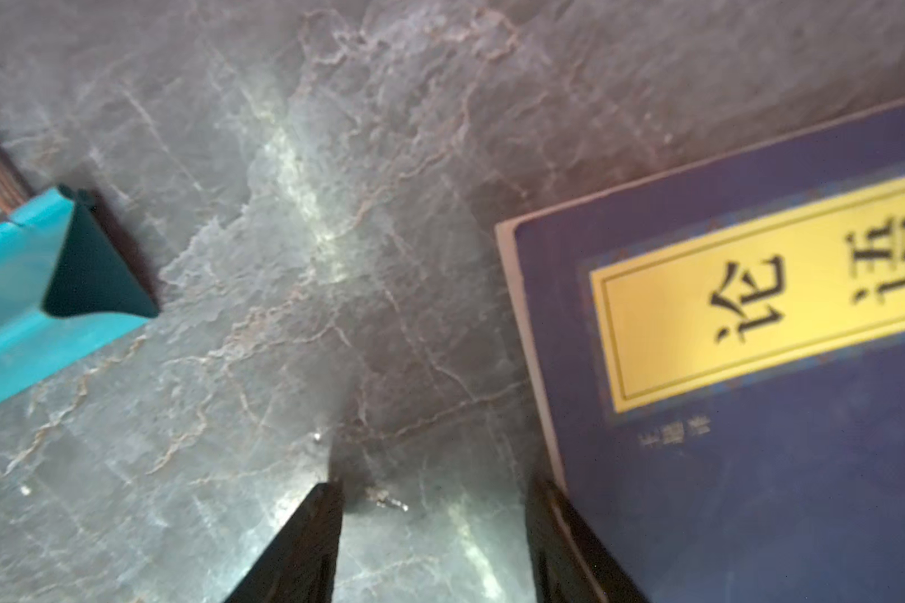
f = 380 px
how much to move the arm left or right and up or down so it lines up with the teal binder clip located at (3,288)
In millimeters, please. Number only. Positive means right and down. -90, -53
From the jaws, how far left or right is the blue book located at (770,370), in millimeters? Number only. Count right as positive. 70
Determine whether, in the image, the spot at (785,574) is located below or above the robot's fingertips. Below
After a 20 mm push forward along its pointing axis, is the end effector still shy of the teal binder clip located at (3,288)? No
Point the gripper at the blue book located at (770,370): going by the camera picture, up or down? up
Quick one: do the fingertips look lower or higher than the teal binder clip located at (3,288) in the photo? Lower
